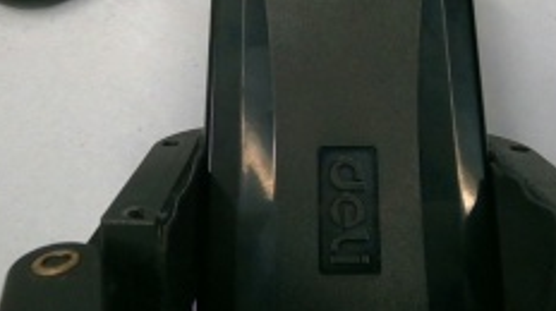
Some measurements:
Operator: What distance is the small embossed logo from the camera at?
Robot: 0.08 metres
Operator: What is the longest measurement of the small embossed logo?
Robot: 0.02 metres
